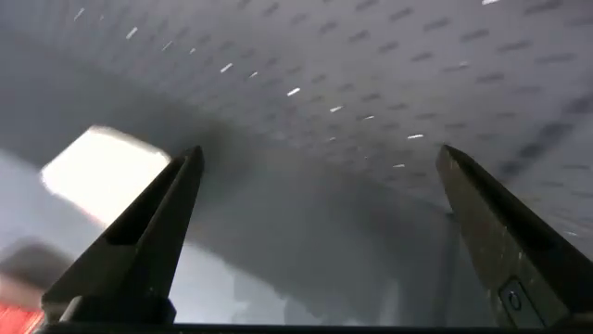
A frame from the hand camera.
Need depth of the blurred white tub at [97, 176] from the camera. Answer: 24.0 cm
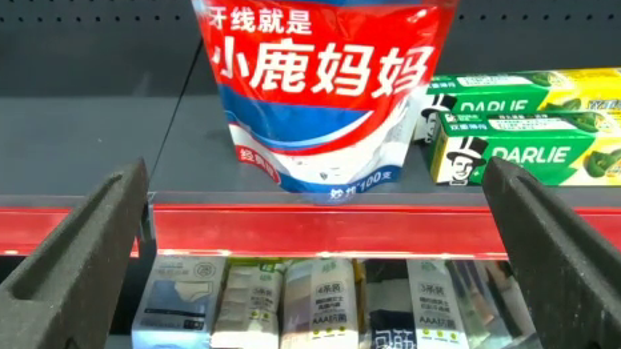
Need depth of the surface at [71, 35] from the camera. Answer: 53.2 cm
